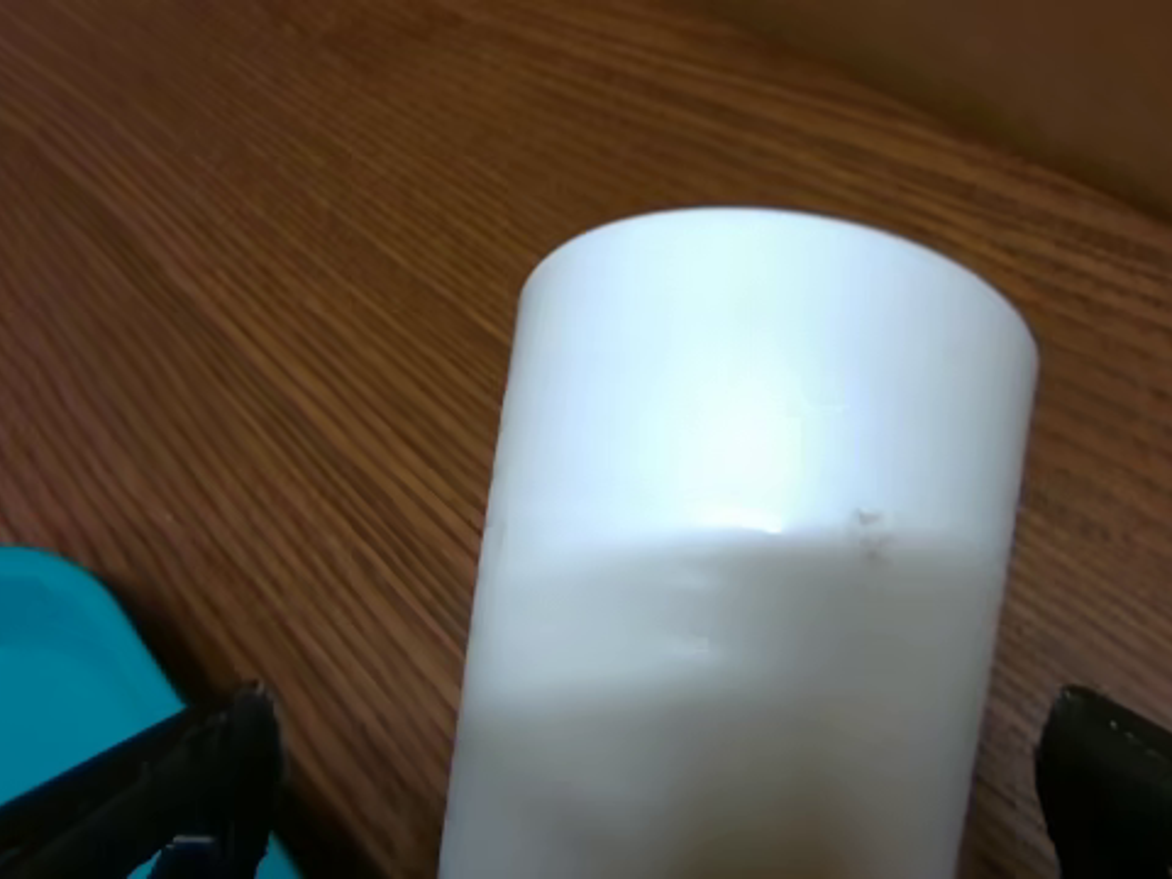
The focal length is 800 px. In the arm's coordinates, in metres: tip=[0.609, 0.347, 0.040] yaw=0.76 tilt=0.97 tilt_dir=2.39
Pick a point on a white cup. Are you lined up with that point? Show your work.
White cup: at (770, 387)
Spot straight below the gripper: (655, 727)
Offset right in the picture ≈ 0.013 m
Offset up in the picture ≈ 0.027 m
Picture right, in the arm's axes = (cos(yaw), sin(yaw)) = (cos(0.76), sin(0.76)) = (0.725, 0.689)
Picture up, in the arm's axes = (-sin(yaw), cos(yaw)) = (-0.689, 0.725)
Move = offset right × picture right + offset up × picture up = 0.013 × (0.725, 0.689) + 0.027 × (-0.689, 0.725) = (-0.009, 0.029) m
Goal = tip + move = (0.609, 0.347) + (-0.009, 0.029) = (0.600, 0.376) m
Distance to move = √((-0.009)² + 0.029²) = 0.030 m
Lined up (within 0.02 m)? 0.030 ≥ 0.02, so no
